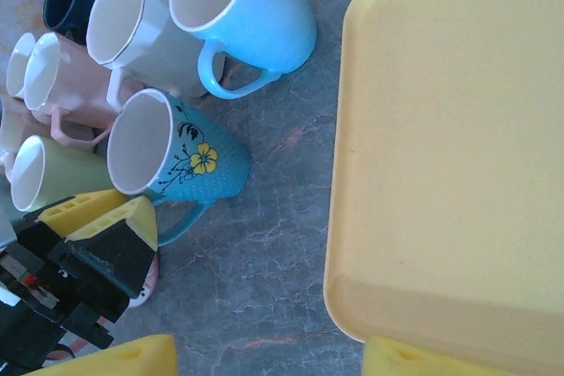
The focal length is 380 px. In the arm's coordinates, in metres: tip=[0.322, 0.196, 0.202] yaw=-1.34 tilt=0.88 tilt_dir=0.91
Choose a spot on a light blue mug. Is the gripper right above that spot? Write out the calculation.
Light blue mug: pixel (170, 152)
Where the gripper would land: (444, 311)
Error right in the picture ≈ -0.144 m
Error up in the picture ≈ 0.107 m
Picture right, in the arm's axes = (cos(yaw), sin(yaw)) = (cos(-1.34), sin(-1.34)) = (0.229, -0.973)
Picture up, in the arm's axes = (-sin(yaw), cos(yaw)) = (0.973, 0.229)
Move = error right × picture right + error up × picture up = -0.144 × (0.229, -0.973) + 0.107 × (0.973, 0.229) = (0.071, 0.165) m
Goal = tip + move = (0.322, 0.196) + (0.071, 0.165) = (0.393, 0.361) m
Distance to move = √(0.071² + 0.165²) = 0.180 m
Lined up (within 0.02 m)? 0.180 ≥ 0.02, so no
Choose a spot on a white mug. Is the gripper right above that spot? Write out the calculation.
White mug: pixel (134, 37)
Where the gripper would land: (444, 311)
Error right in the picture ≈ -0.184 m
Error up in the picture ≈ 0.209 m
Picture right, in the arm's axes = (cos(yaw), sin(yaw)) = (cos(-1.34), sin(-1.34)) = (0.229, -0.973)
Picture up, in the arm's axes = (-sin(yaw), cos(yaw)) = (0.973, 0.229)
Move = error right × picture right + error up × picture up = -0.184 × (0.229, -0.973) + 0.209 × (0.973, 0.229) = (0.161, 0.227) m
Goal = tip + move = (0.322, 0.196) + (0.161, 0.227) = (0.483, 0.423) m
Distance to move = √(0.161² + 0.227²) = 0.278 m
Lined up (within 0.02 m)? 0.278 ≥ 0.02, so no
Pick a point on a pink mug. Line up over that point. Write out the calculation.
Pink mug: pixel (66, 84)
Where the gripper would land: (444, 311)
Error right in the picture ≈ -0.311 m
Error up in the picture ≈ 0.215 m
Picture right, in the arm's axes = (cos(yaw), sin(yaw)) = (cos(-1.34), sin(-1.34)) = (0.229, -0.973)
Picture up, in the arm's axes = (-sin(yaw), cos(yaw)) = (0.973, 0.229)
Move = error right × picture right + error up × picture up = -0.311 × (0.229, -0.973) + 0.215 × (0.973, 0.229) = (0.138, 0.352) m
Goal = tip + move = (0.322, 0.196) + (0.138, 0.352) = (0.460, 0.548) m
Distance to move = √(0.138² + 0.352²) = 0.378 m
Already lined up (within 0.02 m)? 0.378 ≥ 0.02, so no
